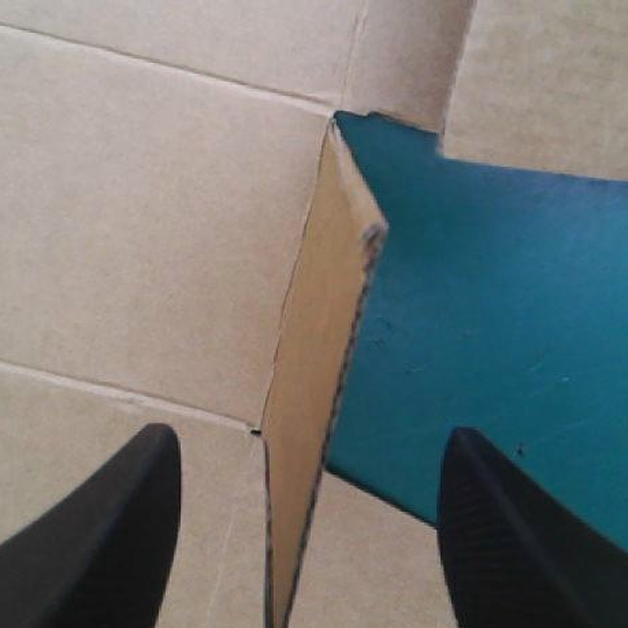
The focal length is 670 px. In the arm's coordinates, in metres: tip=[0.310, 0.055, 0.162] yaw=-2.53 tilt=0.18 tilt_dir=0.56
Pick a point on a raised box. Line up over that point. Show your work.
Raised box: at (73, 246)
Going straight down, the gripper lands at: (356, 311)
Offset right in the picture: about -0.084 m
Offset up in the picture: about 0.016 m
Picture right, in the arm's axes = (cos(yaw), sin(yaw)) = (cos(-2.53), sin(-2.53)) = (-0.819, -0.574)
Picture up, in the arm's axes = (-sin(yaw), cos(yaw)) = (0.574, -0.819)
Move = offset right * picture right + offset up * picture up = -0.084 * (-0.819, -0.574) + 0.016 * (0.574, -0.819) = (0.078, 0.035) m
Target = tip + move = (0.310, 0.055) + (0.078, 0.035) = (0.388, 0.090) m
Length of the move = sqrt(0.078^2 + 0.035^2) = 0.085 m
Already lined up (within 0.02 m)? 0.085 >= 0.02, so no
